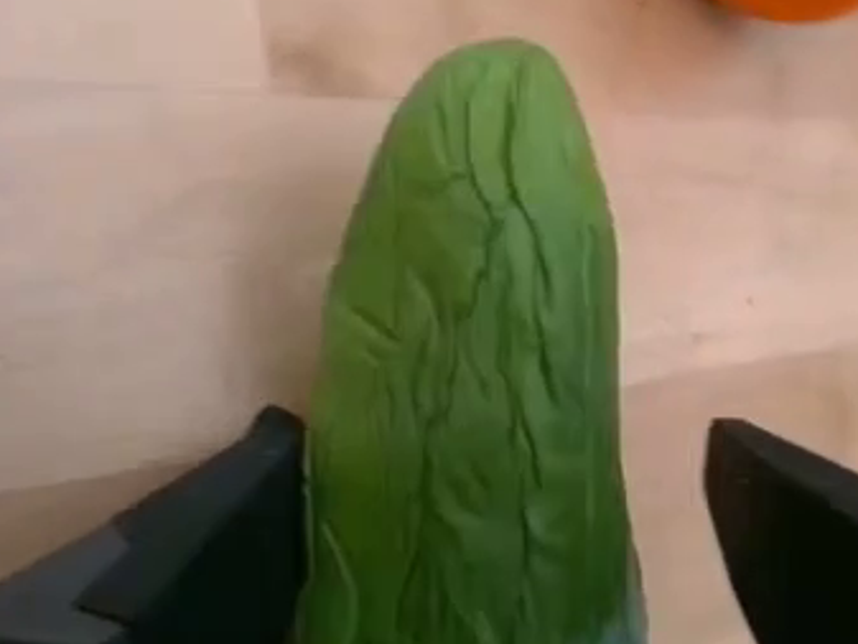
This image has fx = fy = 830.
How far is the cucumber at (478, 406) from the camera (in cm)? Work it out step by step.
True span ~ 3.3 cm
Opposite edges: (309, 406), (617, 406)
Span in pixels = 617 - 309 = 308 px
Distance from the camera = focal length * true span / span in pixels = 830 * 3.3 / 308 = 8.9 cm
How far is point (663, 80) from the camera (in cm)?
13.3
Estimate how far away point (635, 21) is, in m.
0.13
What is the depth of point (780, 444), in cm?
9.5
